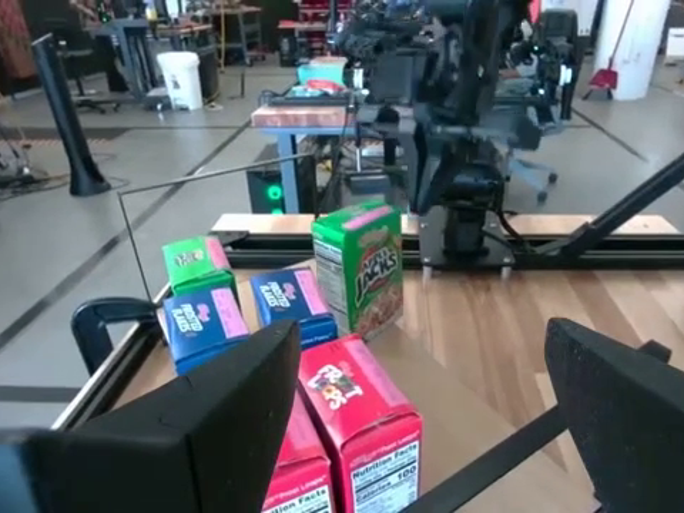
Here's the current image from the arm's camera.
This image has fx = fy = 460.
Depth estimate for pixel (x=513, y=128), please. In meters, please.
0.365 m
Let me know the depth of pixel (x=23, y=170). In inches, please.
151.7 in
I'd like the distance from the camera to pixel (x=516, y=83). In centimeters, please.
171.1 cm
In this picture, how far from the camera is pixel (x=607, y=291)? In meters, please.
0.568 m
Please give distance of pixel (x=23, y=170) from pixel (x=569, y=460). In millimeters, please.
4474 mm
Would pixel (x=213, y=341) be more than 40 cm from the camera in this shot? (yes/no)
No
